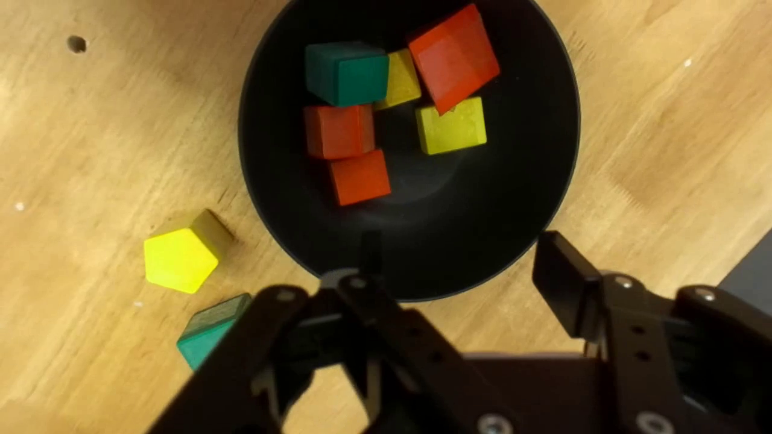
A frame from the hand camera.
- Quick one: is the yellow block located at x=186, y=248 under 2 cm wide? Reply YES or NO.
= NO.
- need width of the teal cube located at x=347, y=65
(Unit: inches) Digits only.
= 1.7
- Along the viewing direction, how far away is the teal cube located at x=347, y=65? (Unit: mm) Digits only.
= 217
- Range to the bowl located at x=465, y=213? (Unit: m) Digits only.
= 0.274
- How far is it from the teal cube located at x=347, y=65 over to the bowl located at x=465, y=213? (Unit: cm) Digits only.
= 11.4
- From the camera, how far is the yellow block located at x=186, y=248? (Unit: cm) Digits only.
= 24.3
